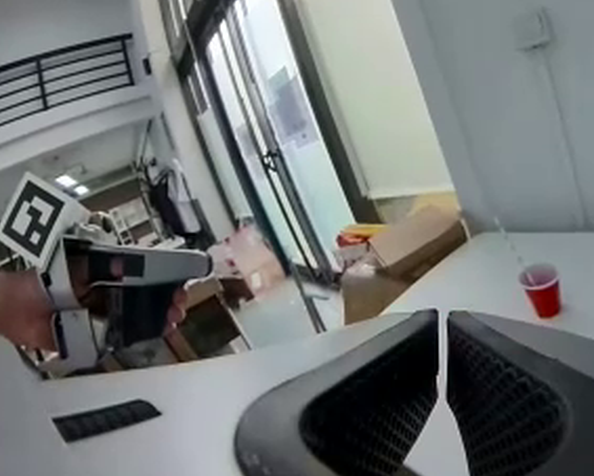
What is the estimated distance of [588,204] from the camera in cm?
54.6

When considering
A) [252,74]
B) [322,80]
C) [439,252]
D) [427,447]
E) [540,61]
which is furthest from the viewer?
[252,74]

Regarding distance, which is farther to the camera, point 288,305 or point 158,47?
point 158,47

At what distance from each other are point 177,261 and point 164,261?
1.1cm

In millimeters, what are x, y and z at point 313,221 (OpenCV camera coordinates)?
(120, -121, 2453)

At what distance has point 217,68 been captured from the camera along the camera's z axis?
2.737 m

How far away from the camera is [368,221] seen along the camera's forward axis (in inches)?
72.74

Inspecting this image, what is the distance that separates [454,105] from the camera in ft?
2.416

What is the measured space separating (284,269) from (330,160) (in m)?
1.717

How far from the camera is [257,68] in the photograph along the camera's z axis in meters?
2.161

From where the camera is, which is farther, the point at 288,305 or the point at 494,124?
the point at 288,305

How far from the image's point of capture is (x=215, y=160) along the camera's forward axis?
12.310 ft

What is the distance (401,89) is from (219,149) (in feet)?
8.600

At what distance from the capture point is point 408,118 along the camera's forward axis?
1263 mm

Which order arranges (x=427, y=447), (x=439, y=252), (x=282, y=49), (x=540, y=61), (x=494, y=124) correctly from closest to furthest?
(x=427, y=447) → (x=540, y=61) → (x=494, y=124) → (x=439, y=252) → (x=282, y=49)

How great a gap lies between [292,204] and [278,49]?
1.108 metres

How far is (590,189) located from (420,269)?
19.76 inches

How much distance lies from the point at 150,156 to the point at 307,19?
3.275 meters

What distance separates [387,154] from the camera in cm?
149.6

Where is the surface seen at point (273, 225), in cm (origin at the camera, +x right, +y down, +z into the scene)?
(-21.3, -11.4, 314.5)

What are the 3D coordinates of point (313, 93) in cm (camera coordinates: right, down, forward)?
(5.1, -77.6, 167.3)

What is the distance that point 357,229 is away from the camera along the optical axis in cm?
140.4

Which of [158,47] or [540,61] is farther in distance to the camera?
[158,47]
